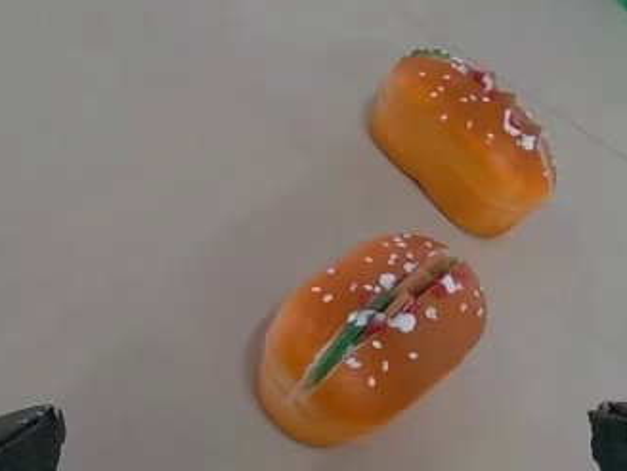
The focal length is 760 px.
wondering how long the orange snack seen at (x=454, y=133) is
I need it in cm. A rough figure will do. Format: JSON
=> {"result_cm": 7}
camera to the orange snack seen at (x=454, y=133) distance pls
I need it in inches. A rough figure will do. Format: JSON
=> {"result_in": 10}
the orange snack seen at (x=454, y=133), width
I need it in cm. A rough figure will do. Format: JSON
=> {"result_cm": 4}
